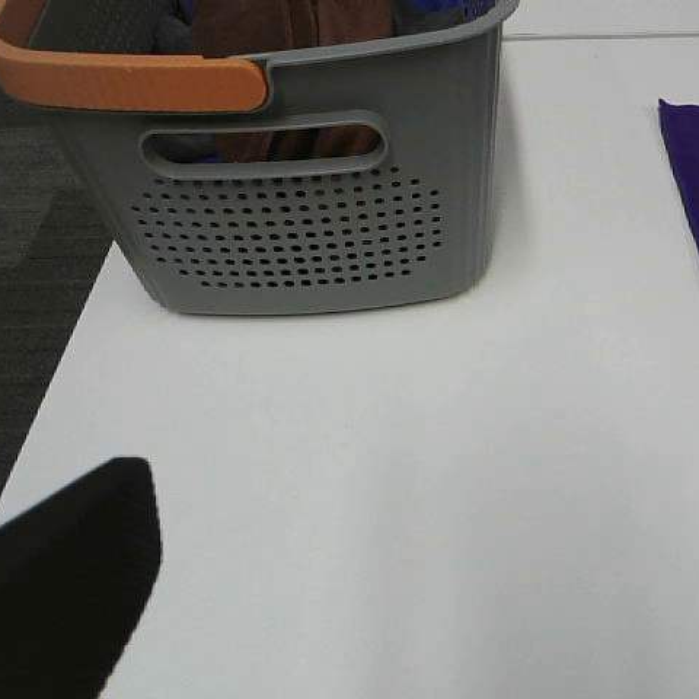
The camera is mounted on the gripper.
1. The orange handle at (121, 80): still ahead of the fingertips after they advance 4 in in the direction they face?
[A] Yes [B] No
A
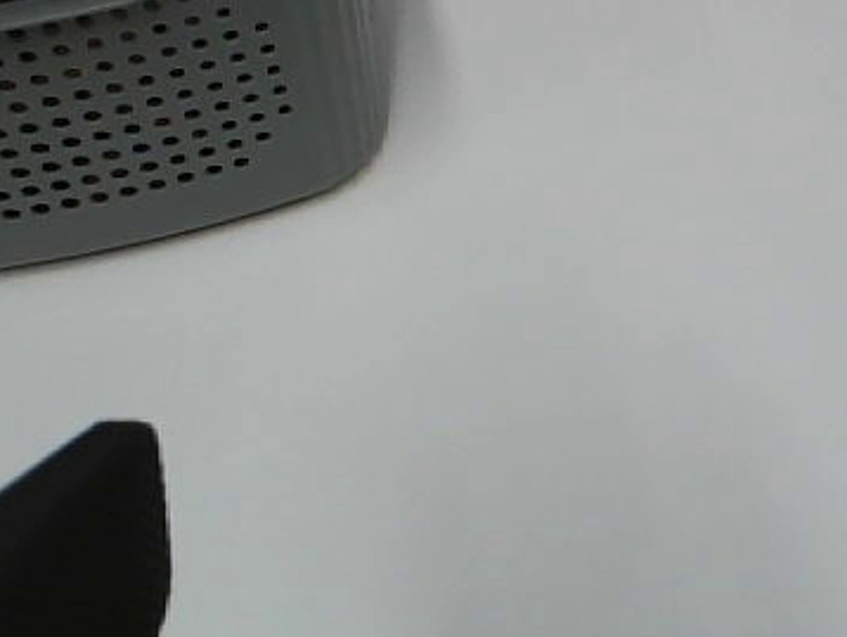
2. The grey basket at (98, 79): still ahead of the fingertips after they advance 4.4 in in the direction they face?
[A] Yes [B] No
A
